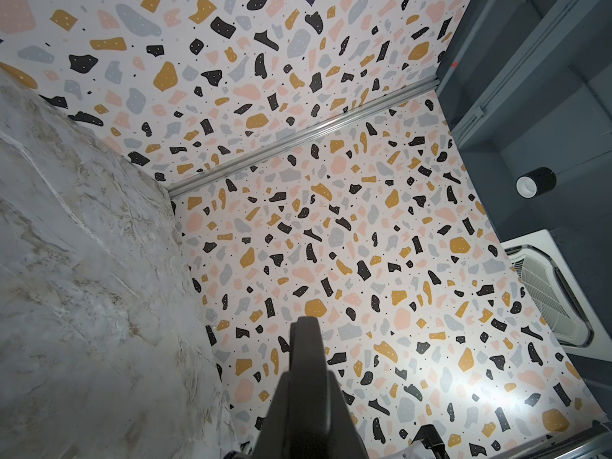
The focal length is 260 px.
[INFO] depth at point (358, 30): 24 in
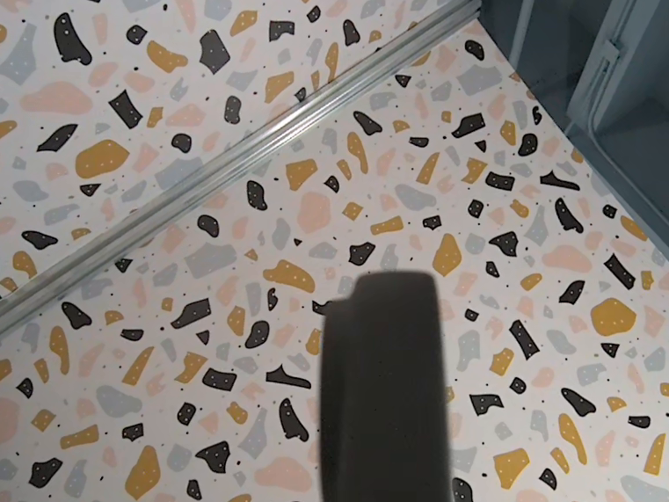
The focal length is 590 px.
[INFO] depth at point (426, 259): 34 in
